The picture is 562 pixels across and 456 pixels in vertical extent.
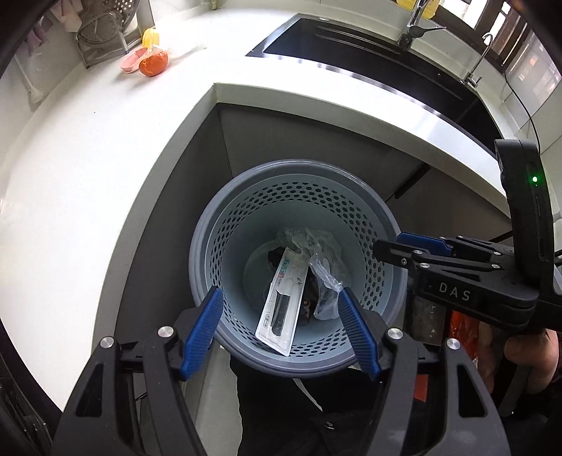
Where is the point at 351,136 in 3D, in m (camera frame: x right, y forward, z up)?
(0.104, 0.285, 0.147)

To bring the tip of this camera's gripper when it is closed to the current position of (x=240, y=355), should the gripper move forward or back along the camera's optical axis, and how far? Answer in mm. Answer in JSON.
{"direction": "forward", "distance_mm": 68}

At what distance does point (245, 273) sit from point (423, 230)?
0.448m

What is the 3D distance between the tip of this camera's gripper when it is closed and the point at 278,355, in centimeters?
14.9

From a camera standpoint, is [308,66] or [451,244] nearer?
[451,244]

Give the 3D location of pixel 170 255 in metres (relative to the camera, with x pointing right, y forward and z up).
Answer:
(-0.159, 0.279, -0.029)

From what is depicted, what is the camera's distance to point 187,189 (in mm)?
281

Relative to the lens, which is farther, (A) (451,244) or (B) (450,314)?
(B) (450,314)

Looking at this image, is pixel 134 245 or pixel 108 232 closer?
pixel 108 232

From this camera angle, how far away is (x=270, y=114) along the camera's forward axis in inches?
11.30

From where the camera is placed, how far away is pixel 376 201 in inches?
10.45

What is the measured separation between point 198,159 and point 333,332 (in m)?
0.330

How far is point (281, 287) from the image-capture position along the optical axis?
32.8 centimetres

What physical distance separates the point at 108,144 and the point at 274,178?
233 mm

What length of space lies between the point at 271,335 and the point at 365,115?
0.301m

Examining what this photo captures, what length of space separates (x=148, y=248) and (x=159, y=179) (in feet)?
0.264

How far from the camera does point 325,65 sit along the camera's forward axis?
262 millimetres

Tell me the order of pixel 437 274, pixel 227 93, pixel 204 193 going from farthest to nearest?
1. pixel 204 193
2. pixel 227 93
3. pixel 437 274

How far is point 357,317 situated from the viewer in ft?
0.289

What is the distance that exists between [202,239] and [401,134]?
0.936 ft

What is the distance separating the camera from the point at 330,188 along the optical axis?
0.300 metres

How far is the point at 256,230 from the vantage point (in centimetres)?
39.6

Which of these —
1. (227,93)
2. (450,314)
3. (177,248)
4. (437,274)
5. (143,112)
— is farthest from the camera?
(450,314)

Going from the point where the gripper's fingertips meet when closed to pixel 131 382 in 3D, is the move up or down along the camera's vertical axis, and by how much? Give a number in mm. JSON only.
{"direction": "down", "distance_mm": 26}

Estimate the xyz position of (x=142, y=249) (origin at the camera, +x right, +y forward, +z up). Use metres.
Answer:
(-0.155, 0.205, -0.016)

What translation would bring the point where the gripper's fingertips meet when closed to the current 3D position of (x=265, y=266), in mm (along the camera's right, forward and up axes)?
(-35, 350, -37)

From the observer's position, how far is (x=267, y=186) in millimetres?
292
